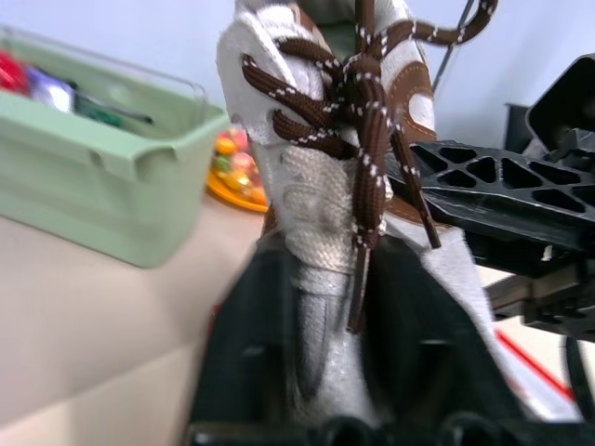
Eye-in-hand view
camera-to-surface at (417, 242) distance (millimetres) = 91
the surface at (54, 414) vs the surface at (124, 316) nearer = surface at (54, 414)
farthest of the surface at (414, 298) and the surface at (49, 424) = surface at (49, 424)
point-to-point distance the surface at (64, 412)–the surface at (417, 242) (millimetres) = 265
the surface at (350, 244)/the surface at (64, 412) farther from lens = surface at (64, 412)
